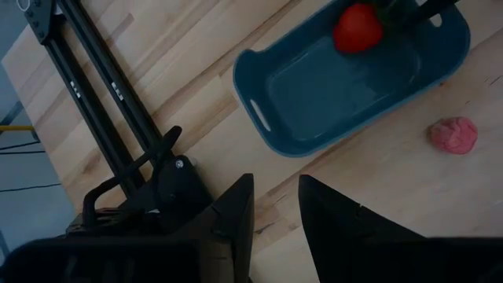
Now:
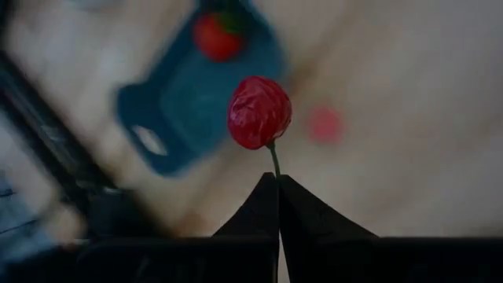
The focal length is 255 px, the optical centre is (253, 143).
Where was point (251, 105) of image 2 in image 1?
moved
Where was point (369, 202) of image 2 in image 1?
[471, 220]
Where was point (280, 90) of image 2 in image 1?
moved
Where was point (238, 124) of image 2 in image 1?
moved
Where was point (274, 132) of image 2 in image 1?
moved
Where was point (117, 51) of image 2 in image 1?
[211, 23]
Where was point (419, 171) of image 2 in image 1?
out of view
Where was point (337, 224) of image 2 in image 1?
on the gripper
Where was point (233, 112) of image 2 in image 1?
moved
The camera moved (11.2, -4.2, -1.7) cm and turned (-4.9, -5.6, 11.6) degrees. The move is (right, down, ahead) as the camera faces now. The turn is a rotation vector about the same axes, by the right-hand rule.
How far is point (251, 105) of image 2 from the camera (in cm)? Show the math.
Same point in image 1: it moved, so can't triangulate
Depth ≈ 8.8 cm
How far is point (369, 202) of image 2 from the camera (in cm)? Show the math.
Same point in image 1: (471, 220)
Lens distortion: small
With the camera's turn undone = (471, 220) rotated by (4.9, 5.6, -11.6) degrees = (524, 152)
Parallax in x = 524 − 369 = 155 px
Pixels from centre = 524 − 253 = 271 px
Depth = (focal length × move right − pixels from centre × move ahead) / parallax = (255 × 11.2 − 271 × (-1.7)) / 155 = (2856 − (-460.7)) / 155 = 3316.7 / 155 = 21.4 cm
